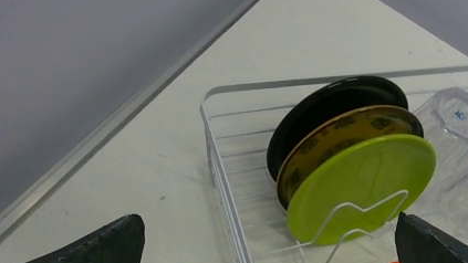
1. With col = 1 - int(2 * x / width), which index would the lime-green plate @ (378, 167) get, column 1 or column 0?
column 0
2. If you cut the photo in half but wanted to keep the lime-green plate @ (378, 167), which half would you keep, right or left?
right
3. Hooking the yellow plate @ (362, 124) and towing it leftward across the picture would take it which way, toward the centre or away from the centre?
toward the centre
